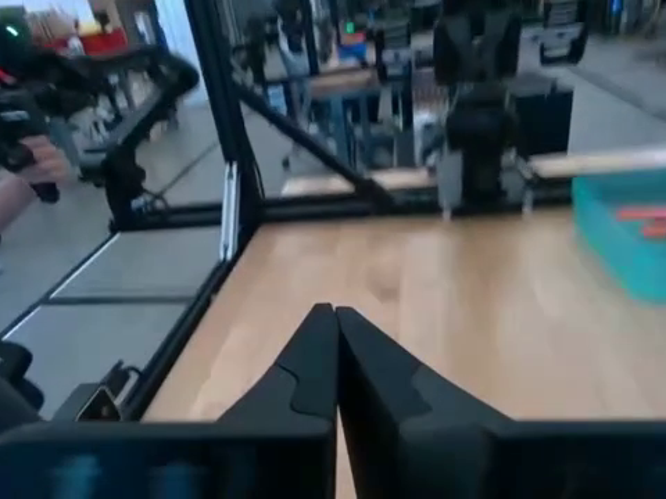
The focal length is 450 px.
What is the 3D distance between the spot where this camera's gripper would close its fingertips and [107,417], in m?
0.360

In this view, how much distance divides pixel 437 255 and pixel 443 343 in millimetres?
165

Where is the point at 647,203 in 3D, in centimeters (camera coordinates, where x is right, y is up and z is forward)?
(39.2, 5.8, 59.0)

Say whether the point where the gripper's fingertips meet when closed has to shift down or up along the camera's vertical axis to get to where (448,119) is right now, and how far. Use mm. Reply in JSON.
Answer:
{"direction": "up", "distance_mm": 194}

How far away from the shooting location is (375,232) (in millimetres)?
669

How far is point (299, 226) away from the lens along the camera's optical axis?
72.3 centimetres

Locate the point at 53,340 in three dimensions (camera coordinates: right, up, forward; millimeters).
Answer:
(-1280, -416, 1961)

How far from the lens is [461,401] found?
64 millimetres

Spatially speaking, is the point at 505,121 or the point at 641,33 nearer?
the point at 505,121

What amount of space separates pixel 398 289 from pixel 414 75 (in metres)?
0.235

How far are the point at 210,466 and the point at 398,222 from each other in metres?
0.661

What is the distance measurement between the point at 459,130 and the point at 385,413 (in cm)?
60.6

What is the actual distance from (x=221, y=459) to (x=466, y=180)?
678 mm

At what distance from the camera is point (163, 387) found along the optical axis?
1.472 ft

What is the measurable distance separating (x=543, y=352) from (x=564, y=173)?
1.288 feet

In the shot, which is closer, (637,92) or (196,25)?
(196,25)

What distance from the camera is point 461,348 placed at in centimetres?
44.1

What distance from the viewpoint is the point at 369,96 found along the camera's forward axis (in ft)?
6.506

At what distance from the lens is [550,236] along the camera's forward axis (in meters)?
0.590

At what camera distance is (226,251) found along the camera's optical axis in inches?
26.44

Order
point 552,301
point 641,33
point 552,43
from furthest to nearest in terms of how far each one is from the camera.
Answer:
point 641,33, point 552,301, point 552,43

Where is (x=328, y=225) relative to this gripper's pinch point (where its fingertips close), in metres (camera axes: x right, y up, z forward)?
(-0.011, 0.057, 0.602)

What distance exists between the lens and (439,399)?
0.064 metres

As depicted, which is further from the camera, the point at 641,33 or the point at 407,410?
the point at 641,33

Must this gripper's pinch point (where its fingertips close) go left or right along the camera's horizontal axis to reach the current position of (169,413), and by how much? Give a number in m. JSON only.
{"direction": "left", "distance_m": 0.157}

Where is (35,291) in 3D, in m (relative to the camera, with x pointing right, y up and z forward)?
(-1.764, -0.251, 2.530)

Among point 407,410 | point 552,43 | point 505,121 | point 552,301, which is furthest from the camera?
point 505,121
